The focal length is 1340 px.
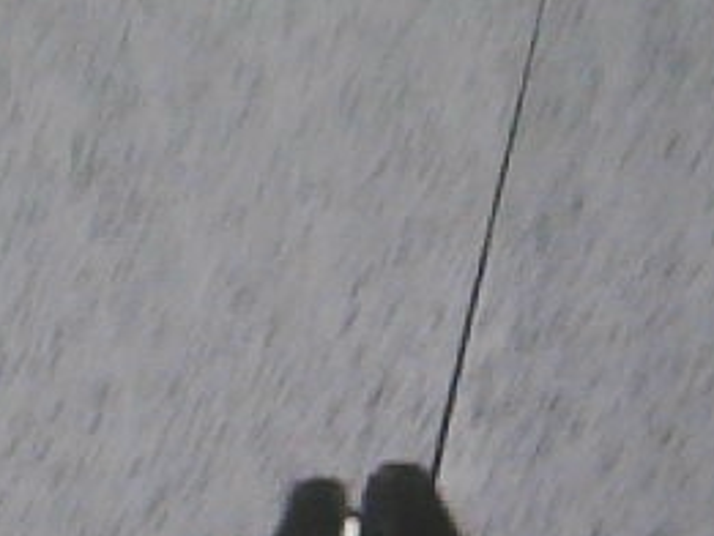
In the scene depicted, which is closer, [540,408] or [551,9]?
[540,408]

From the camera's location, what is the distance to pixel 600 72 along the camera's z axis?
38.4cm

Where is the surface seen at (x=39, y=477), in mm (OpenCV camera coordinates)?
(-70, 46, 301)

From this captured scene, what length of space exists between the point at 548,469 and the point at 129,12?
21.5cm

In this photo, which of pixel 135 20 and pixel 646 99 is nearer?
pixel 646 99

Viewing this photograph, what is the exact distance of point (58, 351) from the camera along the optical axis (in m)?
0.326

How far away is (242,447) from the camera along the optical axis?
30.2 cm

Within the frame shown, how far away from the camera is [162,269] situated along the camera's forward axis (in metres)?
0.343

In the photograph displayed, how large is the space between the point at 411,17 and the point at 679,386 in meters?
0.158

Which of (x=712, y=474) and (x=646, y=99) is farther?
(x=646, y=99)

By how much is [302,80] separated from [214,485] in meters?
0.142

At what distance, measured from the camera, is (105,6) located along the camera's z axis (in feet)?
1.401

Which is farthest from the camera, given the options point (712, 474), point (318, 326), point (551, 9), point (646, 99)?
point (551, 9)

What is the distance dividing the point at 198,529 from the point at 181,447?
0.073 feet

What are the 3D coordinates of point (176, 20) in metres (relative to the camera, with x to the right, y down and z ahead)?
(-0.057, -0.078, 0.419)

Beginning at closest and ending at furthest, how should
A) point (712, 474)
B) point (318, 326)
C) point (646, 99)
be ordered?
point (712, 474) → point (318, 326) → point (646, 99)

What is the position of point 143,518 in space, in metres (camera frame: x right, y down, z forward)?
(-0.046, 0.053, 0.291)

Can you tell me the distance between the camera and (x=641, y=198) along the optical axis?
1.138 feet

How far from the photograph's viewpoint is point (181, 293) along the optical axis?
0.336 metres

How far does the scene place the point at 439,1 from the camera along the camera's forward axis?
415mm

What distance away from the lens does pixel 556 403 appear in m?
0.303

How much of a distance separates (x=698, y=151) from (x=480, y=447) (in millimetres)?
113
